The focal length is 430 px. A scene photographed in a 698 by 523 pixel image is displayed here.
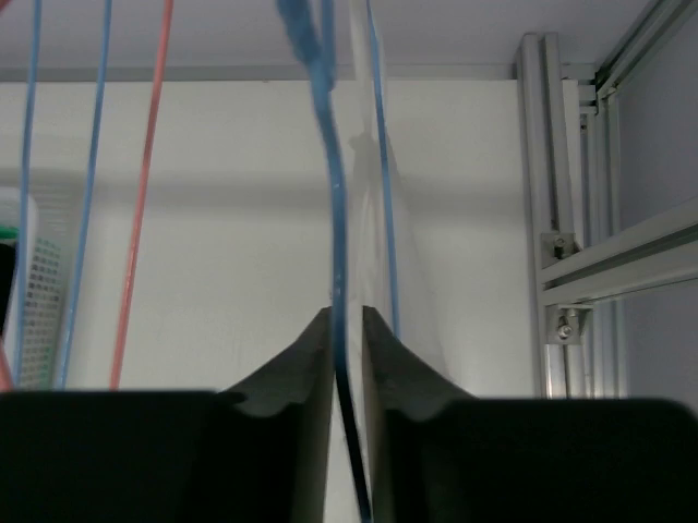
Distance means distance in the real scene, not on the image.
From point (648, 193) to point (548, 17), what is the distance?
230mm

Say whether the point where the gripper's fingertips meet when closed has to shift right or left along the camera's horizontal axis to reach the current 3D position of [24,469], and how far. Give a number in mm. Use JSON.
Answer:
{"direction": "left", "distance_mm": 22}

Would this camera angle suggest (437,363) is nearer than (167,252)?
Yes

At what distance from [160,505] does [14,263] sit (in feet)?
1.959

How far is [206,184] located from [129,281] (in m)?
0.158

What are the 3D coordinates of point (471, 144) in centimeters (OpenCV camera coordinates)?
(15.2, -15.3, 52.9)

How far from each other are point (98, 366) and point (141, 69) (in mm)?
417

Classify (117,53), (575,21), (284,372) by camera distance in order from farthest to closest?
(117,53) → (575,21) → (284,372)

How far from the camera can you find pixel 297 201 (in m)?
0.540

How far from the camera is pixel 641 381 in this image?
446mm

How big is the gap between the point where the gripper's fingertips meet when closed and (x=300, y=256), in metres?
0.383

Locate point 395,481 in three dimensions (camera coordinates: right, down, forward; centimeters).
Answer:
(0.6, 2.9, 5.7)

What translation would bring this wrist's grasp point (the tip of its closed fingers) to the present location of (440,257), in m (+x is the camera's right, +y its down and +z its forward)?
(0.108, -0.029, 0.358)

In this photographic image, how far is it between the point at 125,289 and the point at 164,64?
0.318m

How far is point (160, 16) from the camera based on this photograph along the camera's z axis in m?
0.510

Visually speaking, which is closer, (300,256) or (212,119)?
(300,256)

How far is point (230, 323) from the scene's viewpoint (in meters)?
0.520

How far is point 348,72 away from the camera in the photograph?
567mm

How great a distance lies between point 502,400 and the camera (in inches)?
1.32

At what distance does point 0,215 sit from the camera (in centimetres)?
51.7

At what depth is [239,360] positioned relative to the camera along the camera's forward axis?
0.511m

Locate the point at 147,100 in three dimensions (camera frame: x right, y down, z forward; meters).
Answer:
(-0.284, -0.234, 0.592)

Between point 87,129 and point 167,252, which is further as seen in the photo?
point 87,129

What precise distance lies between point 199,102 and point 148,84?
85 millimetres

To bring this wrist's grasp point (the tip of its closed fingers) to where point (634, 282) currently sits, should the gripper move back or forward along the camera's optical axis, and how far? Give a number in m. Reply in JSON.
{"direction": "forward", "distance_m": 0.131}

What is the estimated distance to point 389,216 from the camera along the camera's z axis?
0.506 m

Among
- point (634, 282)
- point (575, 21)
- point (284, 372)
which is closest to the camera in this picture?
point (284, 372)
